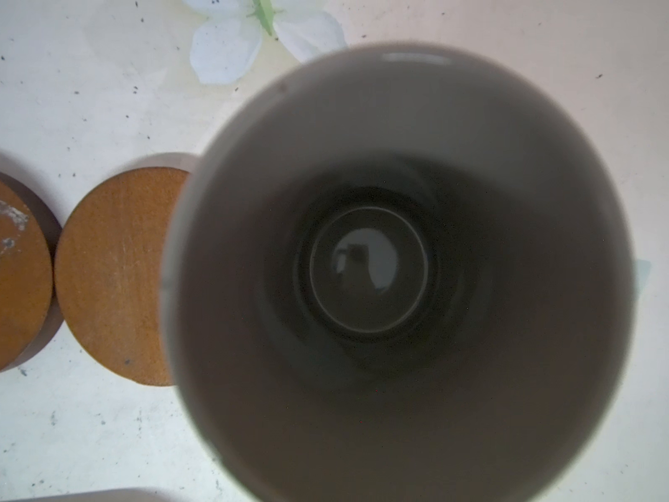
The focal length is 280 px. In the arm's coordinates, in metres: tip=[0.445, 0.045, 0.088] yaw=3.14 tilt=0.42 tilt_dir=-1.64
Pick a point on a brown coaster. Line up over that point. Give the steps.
Brown coaster: at (115, 229)
Where the gripper would land: (360, 347)
Error right in the picture ≈ -0.129 m
Error up in the picture ≈ 0.068 m
Picture right, in the arm's axes = (cos(yaw), sin(yaw)) = (cos(3.14), sin(3.14)) = (-1.000, 0.002)
Picture up, in the arm's axes = (-sin(yaw), cos(yaw)) = (-0.002, -1.000)
Move = error right · picture right + error up · picture up = -0.129 · (-1.000, 0.002) + 0.068 · (-0.002, -1.000) = (0.129, -0.068) m
Goal = tip + move = (0.445, 0.045) + (0.129, -0.068) = (0.574, -0.023) m
Length of the move = √(0.129² + (-0.068)²) = 0.146 m
Lined up to begin with (within 0.02 m)? 0.146 ≥ 0.02, so no
